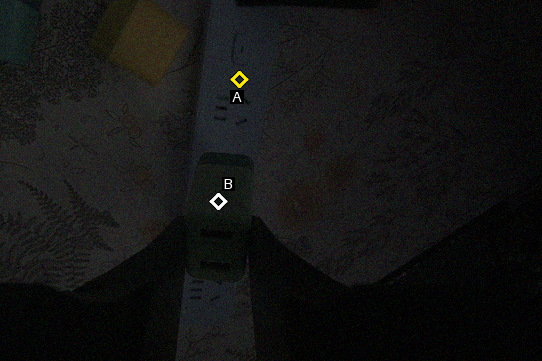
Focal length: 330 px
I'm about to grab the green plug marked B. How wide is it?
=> around 25 millimetres
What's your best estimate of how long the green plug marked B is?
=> around 57 millimetres
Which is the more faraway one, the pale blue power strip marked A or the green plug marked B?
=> the pale blue power strip
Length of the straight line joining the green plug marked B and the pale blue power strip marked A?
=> around 104 millimetres
